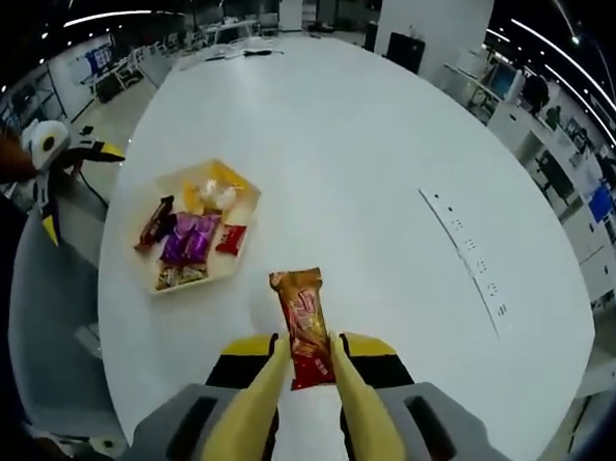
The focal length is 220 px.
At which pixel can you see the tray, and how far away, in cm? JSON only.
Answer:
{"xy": [242, 218], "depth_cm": 29.2}

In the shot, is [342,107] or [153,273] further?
[342,107]

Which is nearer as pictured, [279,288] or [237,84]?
[279,288]

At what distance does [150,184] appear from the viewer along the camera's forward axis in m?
0.34

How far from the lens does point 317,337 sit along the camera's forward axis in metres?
0.13

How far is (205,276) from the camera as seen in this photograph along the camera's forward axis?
241 mm

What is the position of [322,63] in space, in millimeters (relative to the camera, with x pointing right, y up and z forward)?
(58, 700, 725)

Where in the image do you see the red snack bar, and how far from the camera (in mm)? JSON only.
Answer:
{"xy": [304, 327], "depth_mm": 133}

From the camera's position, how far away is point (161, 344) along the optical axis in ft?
0.66

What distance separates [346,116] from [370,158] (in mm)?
158

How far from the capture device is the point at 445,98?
26.21 inches

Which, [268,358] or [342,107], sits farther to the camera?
[342,107]

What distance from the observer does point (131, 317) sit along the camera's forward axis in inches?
8.40

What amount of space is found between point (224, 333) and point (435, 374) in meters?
0.26

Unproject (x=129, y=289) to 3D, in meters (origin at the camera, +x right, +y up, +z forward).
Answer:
(-0.261, -0.082, 0.233)

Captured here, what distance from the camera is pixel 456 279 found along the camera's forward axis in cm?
26.4

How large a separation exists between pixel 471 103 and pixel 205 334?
3327 millimetres

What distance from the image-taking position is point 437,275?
26.7cm

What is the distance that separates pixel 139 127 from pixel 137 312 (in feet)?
1.85
